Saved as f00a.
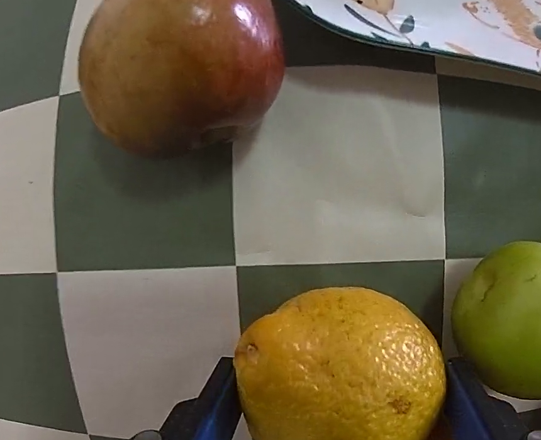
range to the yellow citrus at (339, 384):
8.3 cm
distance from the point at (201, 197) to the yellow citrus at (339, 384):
8.4 cm
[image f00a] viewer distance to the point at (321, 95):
13.8 cm
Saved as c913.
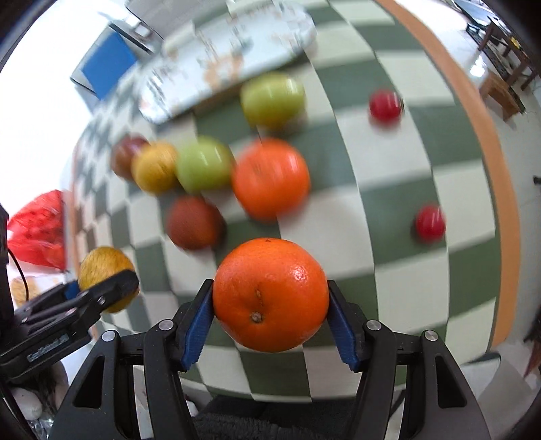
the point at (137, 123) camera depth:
29.1 cm
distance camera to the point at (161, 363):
4.8 cm
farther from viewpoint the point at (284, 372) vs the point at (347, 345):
The point at (284, 372)
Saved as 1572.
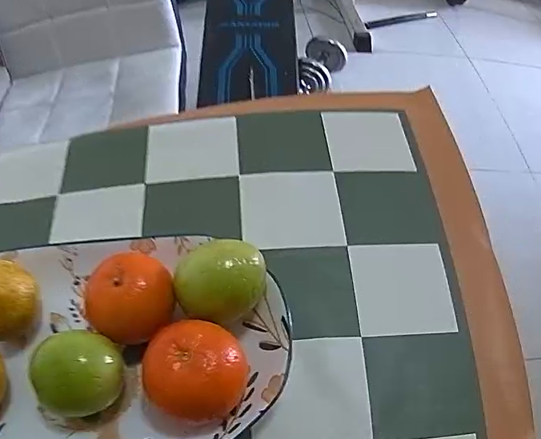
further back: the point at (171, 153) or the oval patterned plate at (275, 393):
The point at (171, 153)
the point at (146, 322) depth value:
29.2 cm
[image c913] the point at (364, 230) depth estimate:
17.2 cm
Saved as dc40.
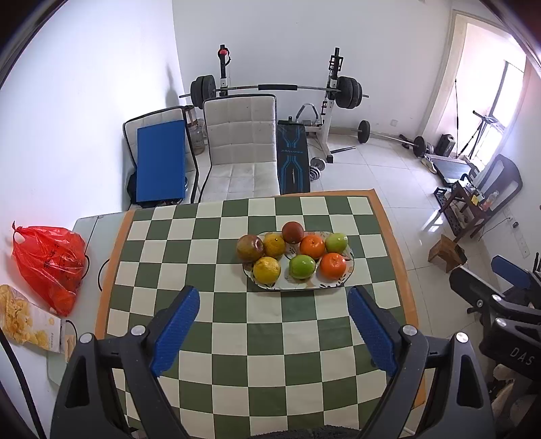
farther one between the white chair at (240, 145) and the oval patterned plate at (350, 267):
The white chair
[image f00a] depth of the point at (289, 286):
13.9 cm
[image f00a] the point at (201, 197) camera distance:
14.1 cm
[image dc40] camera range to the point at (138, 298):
44.2 cm
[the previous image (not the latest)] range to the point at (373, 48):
174.1 cm
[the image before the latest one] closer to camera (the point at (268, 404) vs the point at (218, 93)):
The point at (268, 404)
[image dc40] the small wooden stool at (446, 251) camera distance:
112.0 cm
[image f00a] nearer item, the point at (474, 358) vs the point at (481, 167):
The point at (474, 358)
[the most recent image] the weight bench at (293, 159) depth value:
164.3 cm
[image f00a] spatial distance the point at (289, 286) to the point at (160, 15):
10.0 cm
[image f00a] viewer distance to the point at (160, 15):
8.3 cm
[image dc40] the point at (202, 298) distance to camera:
45.6 cm
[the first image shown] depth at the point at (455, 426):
8.4 cm
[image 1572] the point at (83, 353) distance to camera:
26.6 cm
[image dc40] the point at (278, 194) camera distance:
104.1 cm
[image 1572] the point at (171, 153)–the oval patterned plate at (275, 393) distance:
23.9 cm
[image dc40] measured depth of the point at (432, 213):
157.4 cm
